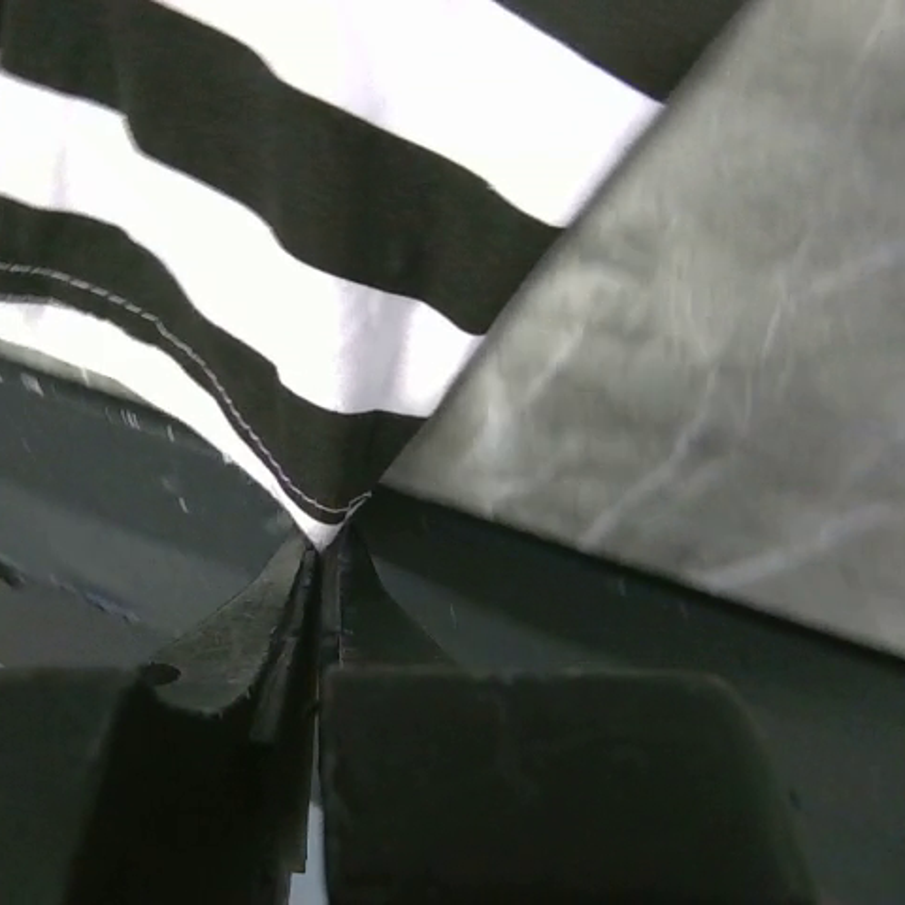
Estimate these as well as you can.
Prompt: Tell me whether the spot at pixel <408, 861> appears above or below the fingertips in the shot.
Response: below

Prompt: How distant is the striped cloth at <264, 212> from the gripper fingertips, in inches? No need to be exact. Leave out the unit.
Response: 3

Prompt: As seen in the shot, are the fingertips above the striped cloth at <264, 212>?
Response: no

